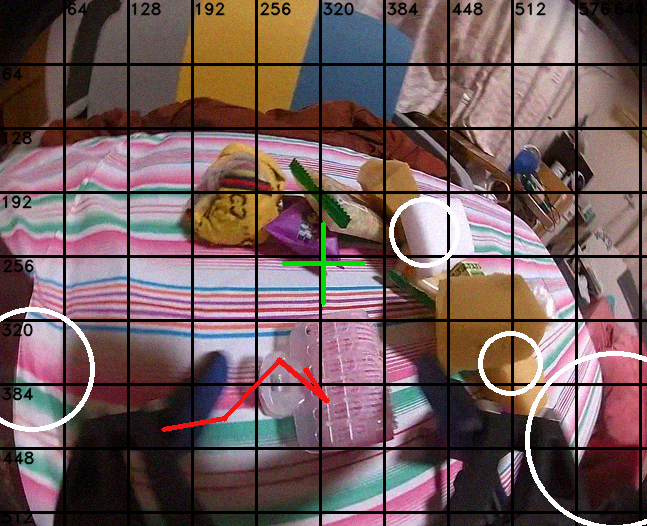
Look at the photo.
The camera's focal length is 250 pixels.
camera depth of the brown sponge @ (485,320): 11.8cm
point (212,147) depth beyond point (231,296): 9.2cm
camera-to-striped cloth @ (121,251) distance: 12.3cm
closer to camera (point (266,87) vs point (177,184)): point (177,184)
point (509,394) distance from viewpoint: 12.9cm
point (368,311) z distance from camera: 16.8cm
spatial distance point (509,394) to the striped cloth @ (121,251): 28.7cm
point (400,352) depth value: 15.6cm
